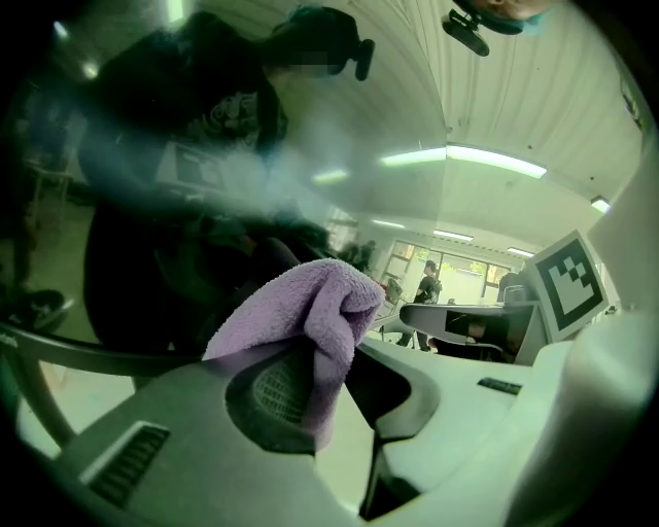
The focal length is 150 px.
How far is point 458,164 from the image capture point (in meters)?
1.753

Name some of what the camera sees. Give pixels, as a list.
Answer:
- purple cloth [321,308]

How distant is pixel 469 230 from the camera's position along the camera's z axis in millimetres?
2942
